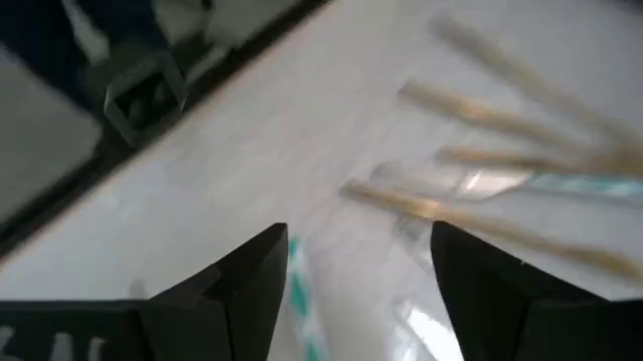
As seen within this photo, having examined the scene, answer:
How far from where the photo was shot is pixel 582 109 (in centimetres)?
28.0

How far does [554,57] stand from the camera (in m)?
0.305

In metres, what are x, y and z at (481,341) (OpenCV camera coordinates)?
(0.037, 0.038, 0.077)

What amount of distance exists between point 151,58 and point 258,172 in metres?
0.095

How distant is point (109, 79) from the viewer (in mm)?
180

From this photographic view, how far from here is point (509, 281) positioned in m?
0.067

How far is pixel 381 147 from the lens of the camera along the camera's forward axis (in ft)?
0.819

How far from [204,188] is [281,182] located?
53 mm

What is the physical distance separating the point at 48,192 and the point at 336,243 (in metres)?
0.187

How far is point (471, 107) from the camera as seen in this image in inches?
10.81

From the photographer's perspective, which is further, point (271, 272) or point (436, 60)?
point (436, 60)

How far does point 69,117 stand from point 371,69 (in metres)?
1.258

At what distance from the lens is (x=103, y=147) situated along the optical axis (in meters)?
0.216

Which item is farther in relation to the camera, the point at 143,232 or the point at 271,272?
the point at 143,232

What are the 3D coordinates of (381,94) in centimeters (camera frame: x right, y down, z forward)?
(4.6, -7.3, 27.2)

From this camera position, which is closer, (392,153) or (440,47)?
(392,153)

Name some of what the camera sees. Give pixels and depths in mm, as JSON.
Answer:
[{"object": "teal handle", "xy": [299, 300], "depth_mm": 199}]

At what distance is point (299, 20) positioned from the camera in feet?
0.984
